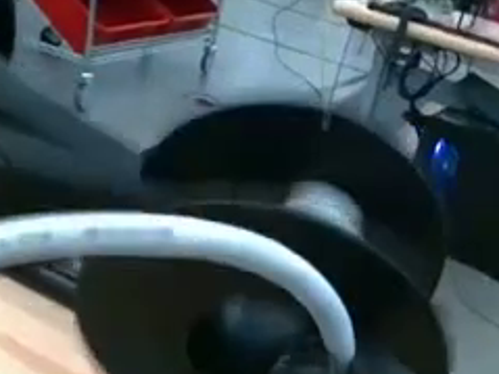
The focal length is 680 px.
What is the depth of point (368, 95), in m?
2.711
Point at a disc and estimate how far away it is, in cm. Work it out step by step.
Position in the image: (270, 143)
Opposite edges: (188, 123), (443, 229)
Size in the image = sqrt((443 - 188)**2 + (229 - 123)**2) = 276 px
True size ~ 5.5 cm
Distance from the camera = focal length * true size / size in the image = 680 * 5.5 / 276 = 13.6 cm
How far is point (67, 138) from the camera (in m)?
0.140
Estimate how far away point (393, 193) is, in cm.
13.1
